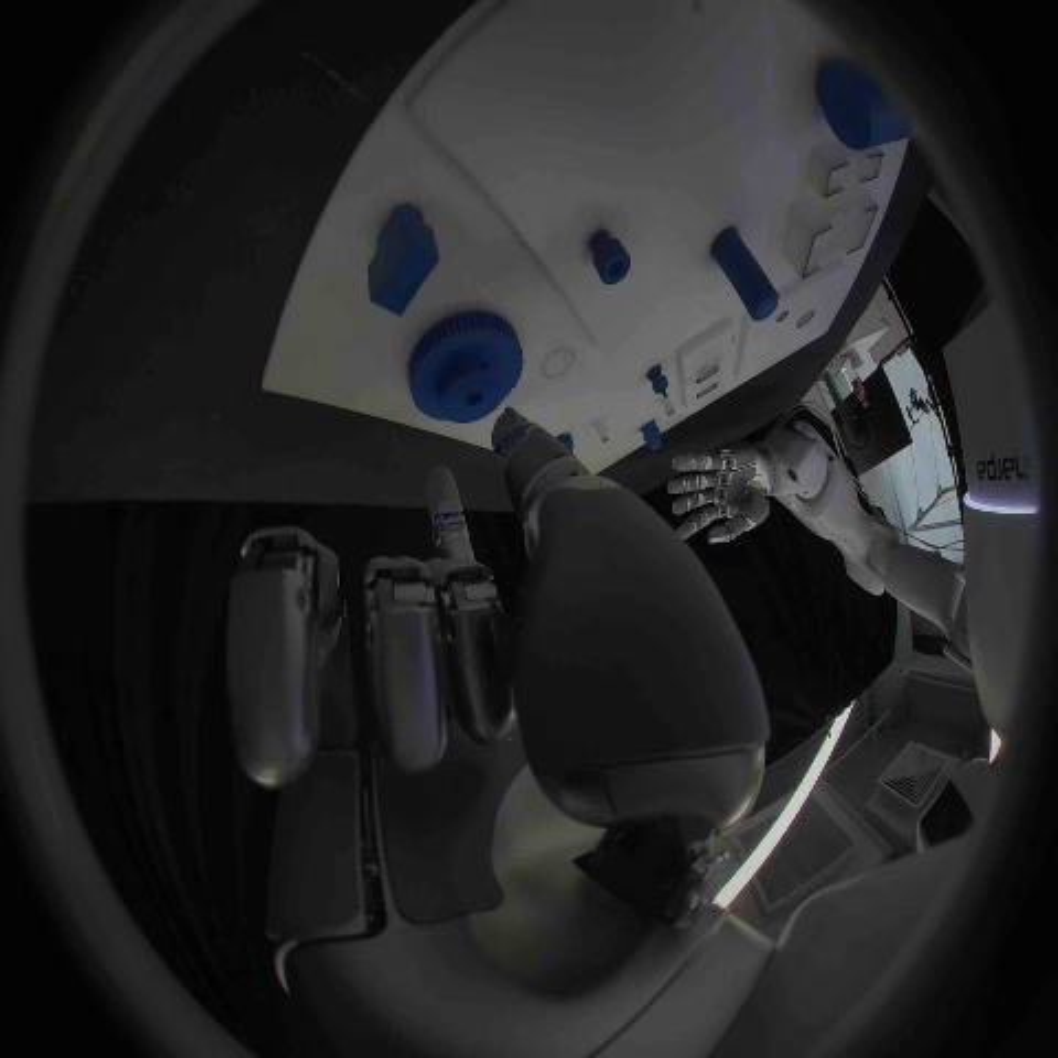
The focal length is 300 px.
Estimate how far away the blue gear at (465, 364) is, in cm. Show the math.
Actual size ≈ 4.6 cm
Edge pixels: (465, 314), (465, 422)
Size in pixels = 422 - 314 = 108 px
Depth = focal length · actual size / size in pixels = 300 · 4.6 / 108 = 12.8 cm
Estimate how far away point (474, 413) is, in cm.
15.2
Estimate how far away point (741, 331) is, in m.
0.193
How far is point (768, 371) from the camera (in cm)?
28.9
